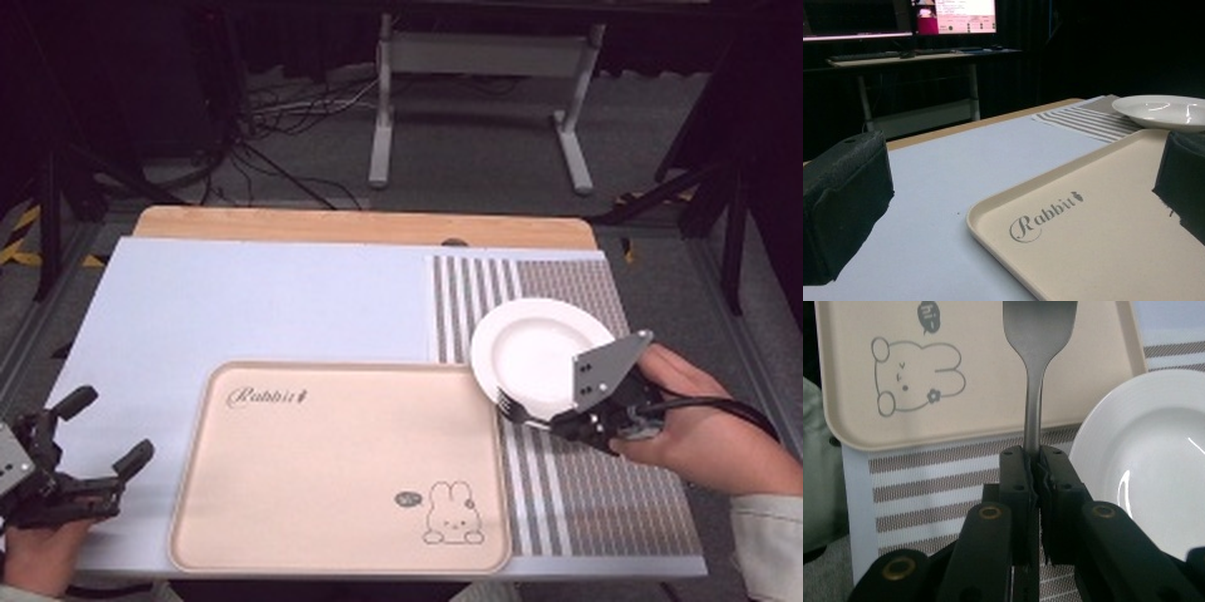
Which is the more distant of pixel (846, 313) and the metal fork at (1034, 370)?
Pixel (846, 313).

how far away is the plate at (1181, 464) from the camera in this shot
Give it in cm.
About 23.7 cm.

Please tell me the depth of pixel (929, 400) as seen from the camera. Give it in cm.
About 22.5 cm.

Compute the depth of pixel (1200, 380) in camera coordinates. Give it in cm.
About 22.3 cm.

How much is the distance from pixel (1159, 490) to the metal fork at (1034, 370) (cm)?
About 19.4 cm.

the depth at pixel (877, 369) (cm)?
About 22.4 cm.

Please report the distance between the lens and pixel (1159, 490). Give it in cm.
About 23.2 cm.

